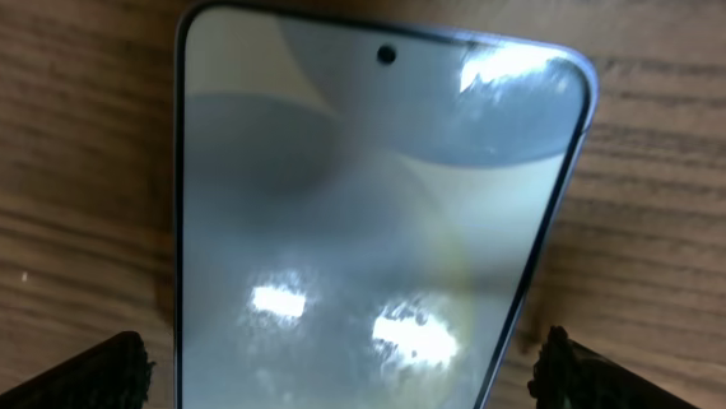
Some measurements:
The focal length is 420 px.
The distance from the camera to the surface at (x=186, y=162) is 8 cm.
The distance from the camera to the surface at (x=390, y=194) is 8 cm.
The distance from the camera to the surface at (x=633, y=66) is 8 cm.
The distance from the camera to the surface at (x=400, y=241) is 8 cm.
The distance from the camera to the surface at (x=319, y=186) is 8 cm.
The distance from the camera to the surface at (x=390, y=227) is 8 cm.
